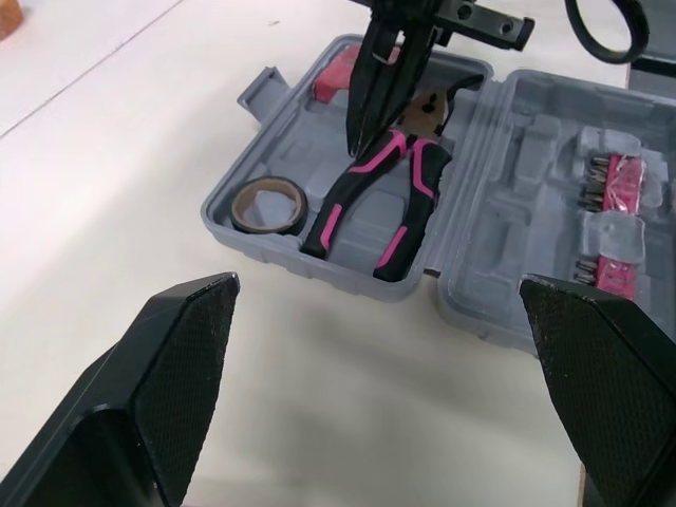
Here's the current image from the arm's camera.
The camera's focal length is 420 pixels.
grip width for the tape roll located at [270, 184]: 0.042m
